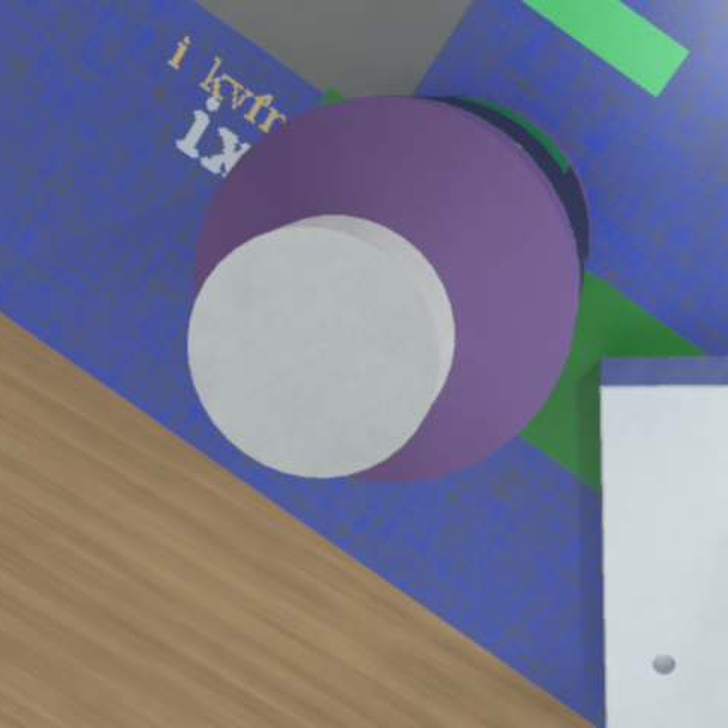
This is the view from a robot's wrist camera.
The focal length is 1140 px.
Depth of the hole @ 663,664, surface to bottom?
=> Approximately 0.003 metres
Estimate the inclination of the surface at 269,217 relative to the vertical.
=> Approximately 32°
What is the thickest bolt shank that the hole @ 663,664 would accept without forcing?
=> Approximately 0.005 metres
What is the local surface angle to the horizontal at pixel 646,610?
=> Approximately 0°
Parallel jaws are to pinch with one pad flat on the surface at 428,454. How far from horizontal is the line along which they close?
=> Approximately 32°
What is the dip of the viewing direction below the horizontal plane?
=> Approximately 72°
